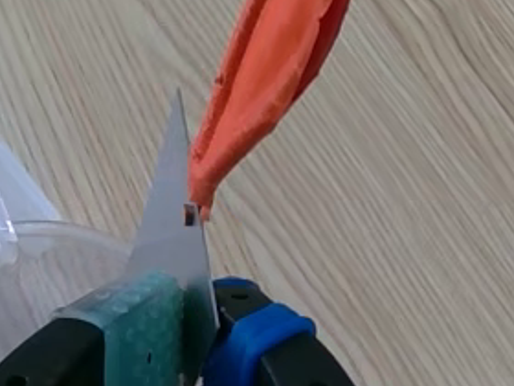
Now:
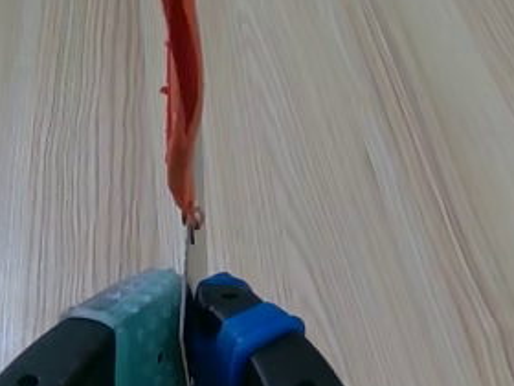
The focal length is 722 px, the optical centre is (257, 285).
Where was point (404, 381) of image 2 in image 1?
[306, 118]
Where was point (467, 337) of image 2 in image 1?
[373, 31]
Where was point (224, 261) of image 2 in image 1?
[13, 37]
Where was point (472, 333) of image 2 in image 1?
[379, 24]
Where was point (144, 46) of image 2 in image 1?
out of view
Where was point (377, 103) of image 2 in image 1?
out of view
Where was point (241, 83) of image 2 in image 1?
out of view
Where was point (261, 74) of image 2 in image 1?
out of view
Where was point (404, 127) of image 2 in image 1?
out of view
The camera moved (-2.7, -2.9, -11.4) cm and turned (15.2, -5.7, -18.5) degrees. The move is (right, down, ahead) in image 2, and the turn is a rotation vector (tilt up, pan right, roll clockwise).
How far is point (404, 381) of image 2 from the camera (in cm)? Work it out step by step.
In image 1: (306, 118)
Lens distortion: small
With the camera's turn undone = (306, 118) rotated by (-15.2, 5.7, 18.5) degrees = (396, 344)
Shift in y = 344 − 381 = -37 px
Pixels from centre = 344 − 285 = 59 px
Depth = (focal length × move down − pixels from centre × move ahead) ÷ shift = (722 × (-2.9) − 59 × (-11.4)) ÷ (-37) = (-2093.8 − (-672.6)) ÷ (-37) = -1421.2 ÷ (-37) = 38.4 cm
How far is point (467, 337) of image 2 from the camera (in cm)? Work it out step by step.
In image 1: (373, 31)
Lens distortion: small
With the camera's turn undone = (373, 31) rotated by (-15.2, 5.7, 18.5) degrees = (483, 285)
Shift in y = 285 − 337 = -52 px
Pixels from centre = 285 − 285 = 0 px
Depth = (focal length × move down − pixels from centre × move ahead) ÷ shift = (722 × (-2.9) − 0 × (-11.4)) ÷ (-52) = (-2093.8 − 0) ÷ (-52) = -2093.8 ÷ (-52) = 40.3 cm
